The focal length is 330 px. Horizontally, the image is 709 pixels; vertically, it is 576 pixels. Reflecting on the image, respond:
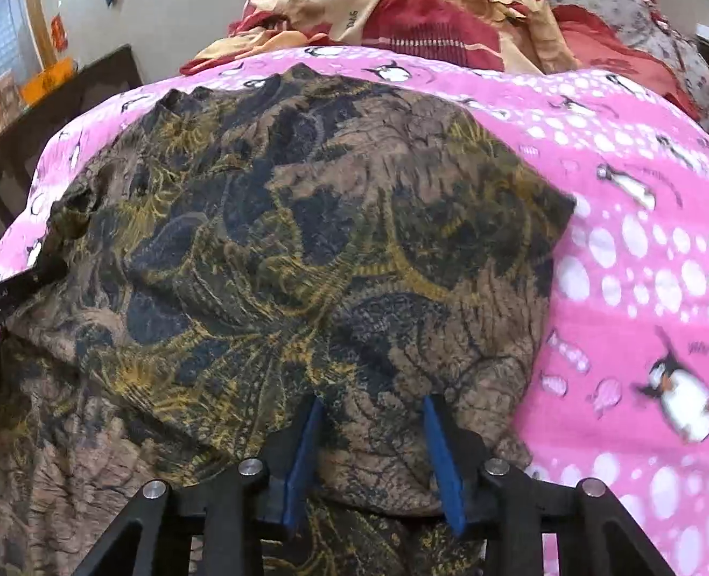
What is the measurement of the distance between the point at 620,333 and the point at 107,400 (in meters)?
0.259

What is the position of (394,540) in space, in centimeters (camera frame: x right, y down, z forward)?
(1.2, 7.8, 8.1)

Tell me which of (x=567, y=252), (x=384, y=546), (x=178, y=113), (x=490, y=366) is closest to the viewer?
(x=384, y=546)

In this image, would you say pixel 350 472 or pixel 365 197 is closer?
pixel 350 472

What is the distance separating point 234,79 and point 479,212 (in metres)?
0.285

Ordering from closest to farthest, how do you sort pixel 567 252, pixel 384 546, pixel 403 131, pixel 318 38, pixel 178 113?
pixel 384 546, pixel 567 252, pixel 403 131, pixel 178 113, pixel 318 38

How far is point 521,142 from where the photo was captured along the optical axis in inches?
6.91

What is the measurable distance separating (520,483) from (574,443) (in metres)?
0.064

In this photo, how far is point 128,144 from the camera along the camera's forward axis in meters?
0.245

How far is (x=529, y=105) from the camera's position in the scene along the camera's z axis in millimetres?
239

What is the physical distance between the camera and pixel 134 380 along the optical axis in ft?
0.421

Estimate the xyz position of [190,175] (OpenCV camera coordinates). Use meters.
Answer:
(-0.113, -0.079, 0.199)

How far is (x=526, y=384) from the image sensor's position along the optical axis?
0.112m

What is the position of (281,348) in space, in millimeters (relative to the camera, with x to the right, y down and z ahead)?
(-29, 24, 129)

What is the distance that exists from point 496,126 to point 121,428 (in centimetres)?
27.2

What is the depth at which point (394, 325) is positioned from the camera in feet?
0.402

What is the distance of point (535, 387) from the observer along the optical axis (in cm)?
11.7

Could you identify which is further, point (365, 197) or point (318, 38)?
point (318, 38)

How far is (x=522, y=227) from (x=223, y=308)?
0.469 feet

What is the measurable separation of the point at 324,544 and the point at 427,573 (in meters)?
0.035

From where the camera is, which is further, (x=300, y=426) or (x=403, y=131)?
(x=403, y=131)

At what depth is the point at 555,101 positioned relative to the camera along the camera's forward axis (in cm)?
24.5

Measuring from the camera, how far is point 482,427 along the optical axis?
0.101 metres
